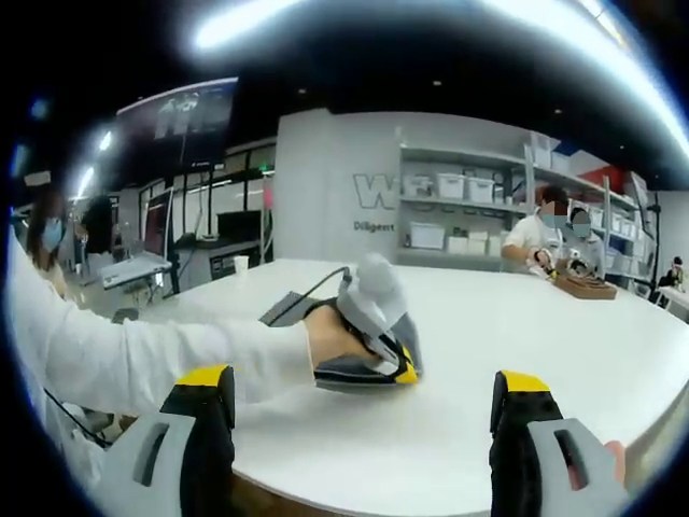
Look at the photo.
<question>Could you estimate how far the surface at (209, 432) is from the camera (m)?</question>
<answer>~0.055 meters</answer>
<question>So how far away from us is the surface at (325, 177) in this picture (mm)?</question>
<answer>~2823 millimeters</answer>
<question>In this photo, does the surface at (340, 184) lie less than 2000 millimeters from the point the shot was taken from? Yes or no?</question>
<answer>no</answer>
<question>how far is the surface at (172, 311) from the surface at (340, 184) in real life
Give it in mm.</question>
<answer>~2692 millimeters</answer>
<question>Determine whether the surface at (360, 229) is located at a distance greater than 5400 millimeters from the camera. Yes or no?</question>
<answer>no</answer>
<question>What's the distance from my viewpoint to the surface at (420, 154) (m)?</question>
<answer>~2.294 meters</answer>
